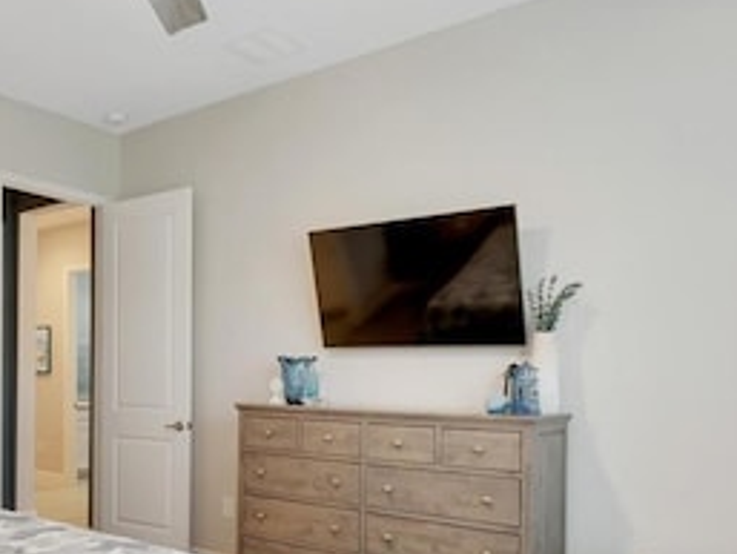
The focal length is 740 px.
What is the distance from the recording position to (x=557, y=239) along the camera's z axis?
3.44 m

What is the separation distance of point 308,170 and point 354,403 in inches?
51.6

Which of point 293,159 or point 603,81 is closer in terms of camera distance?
point 603,81

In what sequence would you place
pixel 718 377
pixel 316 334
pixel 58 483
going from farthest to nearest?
1. pixel 58 483
2. pixel 316 334
3. pixel 718 377

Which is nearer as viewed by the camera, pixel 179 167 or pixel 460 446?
pixel 460 446

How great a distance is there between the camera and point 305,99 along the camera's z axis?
14.0ft

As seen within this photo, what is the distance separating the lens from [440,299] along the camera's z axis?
11.7 feet

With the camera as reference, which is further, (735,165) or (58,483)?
(58,483)

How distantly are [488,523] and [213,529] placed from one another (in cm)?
200

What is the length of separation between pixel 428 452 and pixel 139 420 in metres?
2.17

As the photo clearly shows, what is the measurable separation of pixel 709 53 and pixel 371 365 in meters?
1.91

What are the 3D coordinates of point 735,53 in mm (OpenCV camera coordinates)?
(1326, -806, 3192)

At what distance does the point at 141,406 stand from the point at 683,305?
9.92ft

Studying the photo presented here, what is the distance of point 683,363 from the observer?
10.3 ft

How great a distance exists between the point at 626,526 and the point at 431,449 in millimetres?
843

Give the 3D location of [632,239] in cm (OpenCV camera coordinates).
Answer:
(103, -12, 328)

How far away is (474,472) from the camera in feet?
9.92

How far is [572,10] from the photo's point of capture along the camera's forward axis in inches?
139

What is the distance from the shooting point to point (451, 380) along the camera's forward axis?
361cm

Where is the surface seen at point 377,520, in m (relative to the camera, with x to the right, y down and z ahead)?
(0.02, 1.08, 3.21)

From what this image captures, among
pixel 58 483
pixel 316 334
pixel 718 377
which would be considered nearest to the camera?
pixel 718 377

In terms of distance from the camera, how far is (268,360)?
165 inches

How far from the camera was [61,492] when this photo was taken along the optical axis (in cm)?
645
